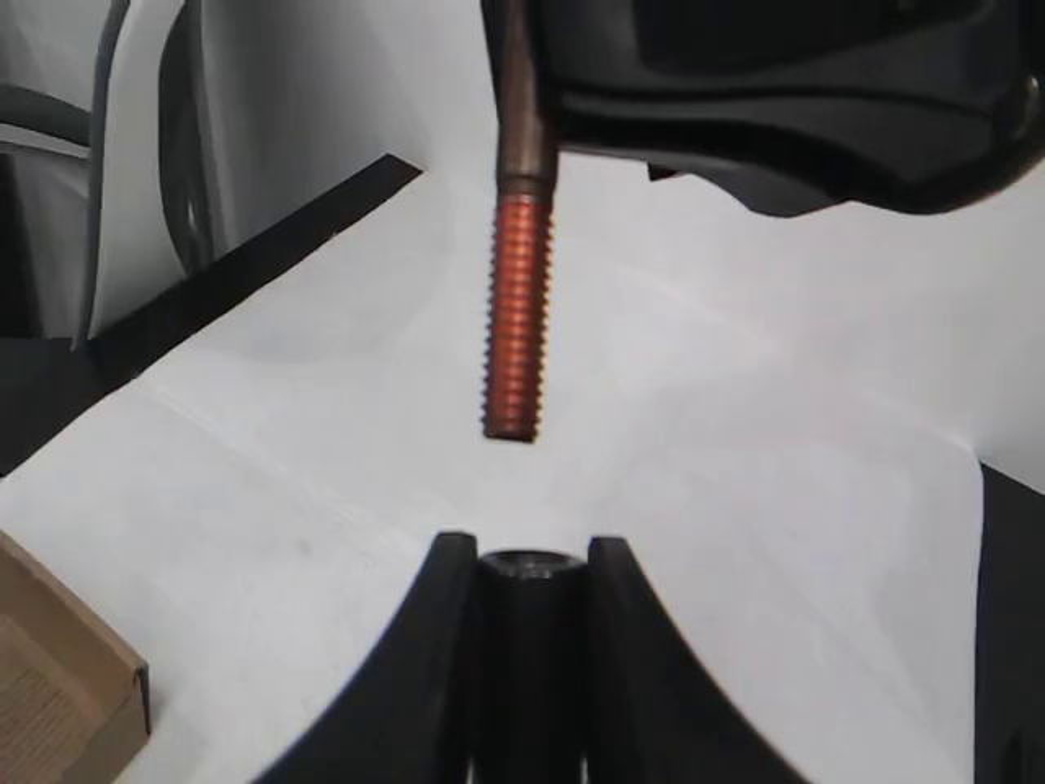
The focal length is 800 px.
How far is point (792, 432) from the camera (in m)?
0.542
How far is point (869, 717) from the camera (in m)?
0.383
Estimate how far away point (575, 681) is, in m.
0.105
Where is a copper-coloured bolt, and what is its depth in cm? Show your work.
Position in the image: (518, 311)
Endpoints: (513, 439), (532, 51)
Span in pixels = √((532 − 513)² + (439 − 51)²) = 388 px
Physical span ≈ 4.3 cm
Distance from the camera = focal length × physical span / span in pixels = 800 × 4.3 / 388 = 8.9 cm
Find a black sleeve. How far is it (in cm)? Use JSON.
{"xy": [533, 678], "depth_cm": 10.4}
